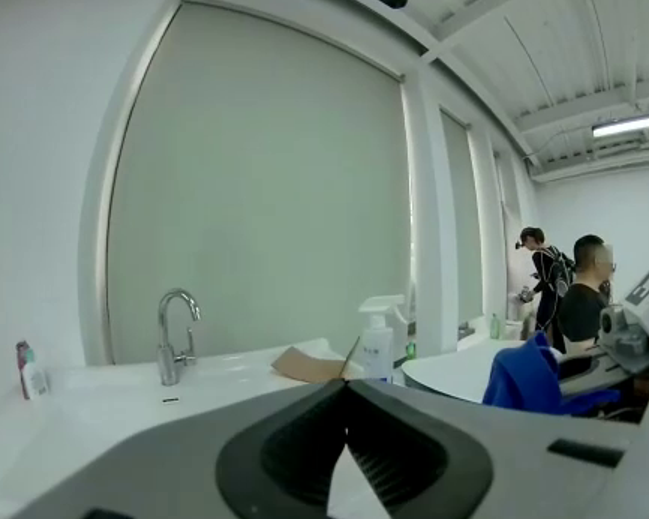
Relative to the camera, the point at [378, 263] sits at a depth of one thousand two hundred eighty-four millimetres.
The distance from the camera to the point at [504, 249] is one thousand nine hundred twenty-nine millimetres.
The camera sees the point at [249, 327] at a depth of nine hundred two millimetres.
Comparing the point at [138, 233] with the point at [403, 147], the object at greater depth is the point at [403, 147].
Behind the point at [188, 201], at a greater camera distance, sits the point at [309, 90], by three hundred fifteen millimetres.
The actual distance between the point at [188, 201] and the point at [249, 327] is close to five hundred sixty-four millimetres.
